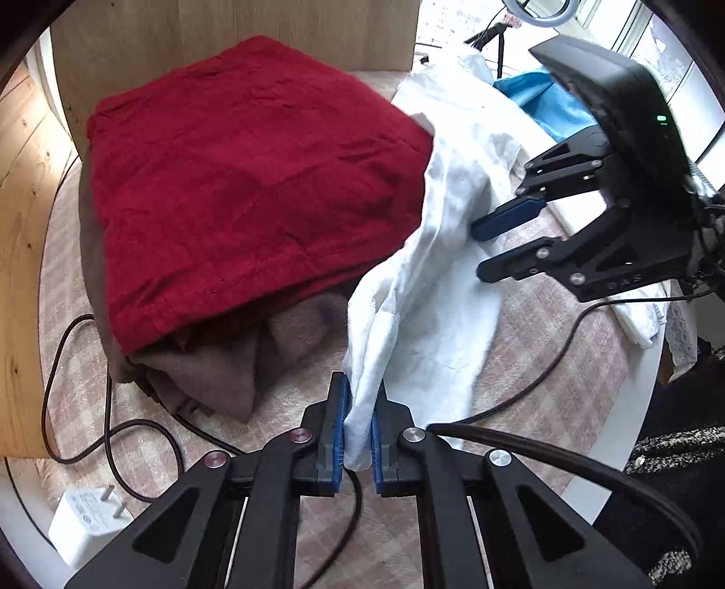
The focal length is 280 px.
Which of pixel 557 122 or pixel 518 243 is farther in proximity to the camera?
pixel 557 122

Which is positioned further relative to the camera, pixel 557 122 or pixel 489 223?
pixel 557 122

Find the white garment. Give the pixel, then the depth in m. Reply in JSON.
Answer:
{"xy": [453, 204], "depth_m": 0.140}

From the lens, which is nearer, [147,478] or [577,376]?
[147,478]

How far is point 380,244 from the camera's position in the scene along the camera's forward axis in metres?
0.144

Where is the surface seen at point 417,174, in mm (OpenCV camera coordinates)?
(35, -80, 151)

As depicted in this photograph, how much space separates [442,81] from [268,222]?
36.3 centimetres

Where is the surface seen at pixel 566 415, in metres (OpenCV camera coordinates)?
(0.150, 0.078, 0.150)

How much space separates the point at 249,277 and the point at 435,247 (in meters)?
0.089

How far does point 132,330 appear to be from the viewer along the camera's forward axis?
94mm

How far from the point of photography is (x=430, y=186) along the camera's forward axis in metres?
0.136

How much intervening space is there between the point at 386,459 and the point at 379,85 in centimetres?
38.3

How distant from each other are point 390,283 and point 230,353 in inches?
3.12

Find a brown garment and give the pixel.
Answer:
[217, 362]

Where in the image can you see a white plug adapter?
[89, 517]

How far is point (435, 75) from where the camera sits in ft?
0.946

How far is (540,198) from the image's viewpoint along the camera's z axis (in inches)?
5.27

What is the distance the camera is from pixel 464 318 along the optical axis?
0.155 m

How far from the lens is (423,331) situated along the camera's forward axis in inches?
5.71

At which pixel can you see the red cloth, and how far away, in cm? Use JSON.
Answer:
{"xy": [254, 181], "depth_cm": 11.8}

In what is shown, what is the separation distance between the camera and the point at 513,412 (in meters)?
0.145

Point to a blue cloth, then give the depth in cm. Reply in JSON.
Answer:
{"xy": [548, 108], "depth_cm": 34.4}
